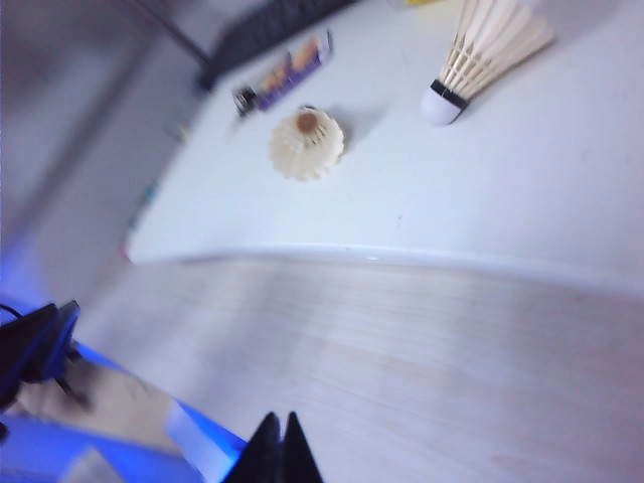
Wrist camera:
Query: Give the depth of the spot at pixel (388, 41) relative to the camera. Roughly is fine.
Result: Roughly 43 cm.
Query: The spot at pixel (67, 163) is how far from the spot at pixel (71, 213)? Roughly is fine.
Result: Roughly 9 cm.
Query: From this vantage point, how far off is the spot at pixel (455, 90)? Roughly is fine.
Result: Roughly 30 cm.
